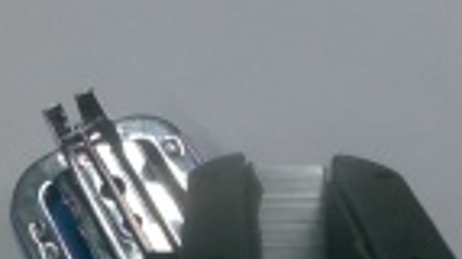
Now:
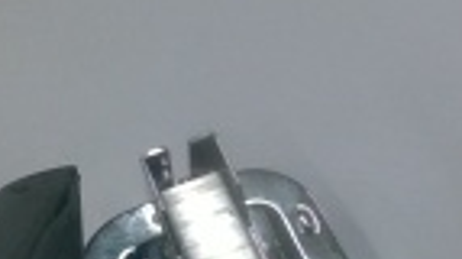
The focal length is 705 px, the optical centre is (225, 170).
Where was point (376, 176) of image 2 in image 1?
[233, 113]
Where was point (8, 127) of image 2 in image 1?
out of view
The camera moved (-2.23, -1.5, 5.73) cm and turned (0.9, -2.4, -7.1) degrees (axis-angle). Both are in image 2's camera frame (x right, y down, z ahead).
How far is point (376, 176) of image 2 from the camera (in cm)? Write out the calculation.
Match in image 1: (233, 113)
Lens distortion: small
With the camera's turn undone = (233, 113) rotated by (-0.9, 2.4, 7.1) degrees = (269, 127)
Parallax in x = 269 - 376 = -107 px
Pixels from centre = 269 - 225 = 44 px
Depth = (focal length · move right - pixels from centre · move ahead) / parallax = (705 · (-2.23) - 44 · 5.73) / (-107) = (-1572.15 - 252.12) / (-107) = -1824.27 / (-107) = 17.0 cm
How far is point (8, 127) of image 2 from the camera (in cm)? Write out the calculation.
Match in image 1: out of view, so can't triangulate
Depth ≈ 18.1 cm
